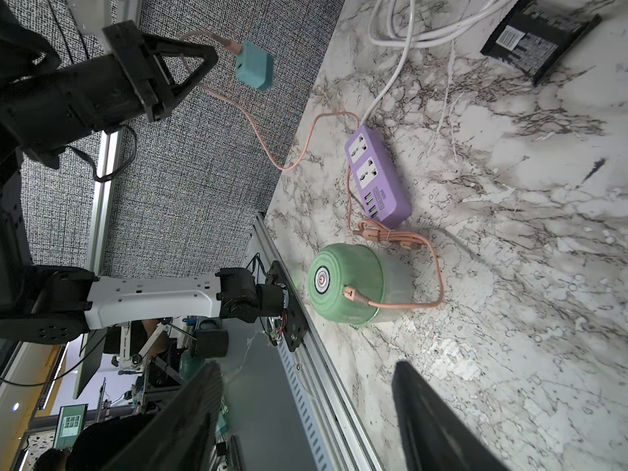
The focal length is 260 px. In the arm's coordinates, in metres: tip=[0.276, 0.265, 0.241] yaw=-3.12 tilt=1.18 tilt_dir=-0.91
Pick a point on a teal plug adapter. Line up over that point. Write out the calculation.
Teal plug adapter: pixel (252, 59)
Spot straight below the gripper: (540, 359)
Offset right in the picture ≈ -0.139 m
Offset up in the picture ≈ 0.308 m
Picture right, in the arm's axes = (cos(yaw), sin(yaw)) = (cos(-3.12), sin(-3.12)) = (-1.000, -0.022)
Picture up, in the arm's axes = (-sin(yaw), cos(yaw)) = (0.022, -1.000)
Move = offset right · picture right + offset up · picture up = -0.139 · (-1.000, -0.022) + 0.308 · (0.022, -1.000) = (0.146, -0.305) m
Target = tip + move = (0.276, 0.265) + (0.146, -0.305) = (0.422, -0.040) m
Length of the move = √(0.146² + (-0.305)²) = 0.338 m
Lined up already (within 0.02 m)? 0.338 ≥ 0.02, so no
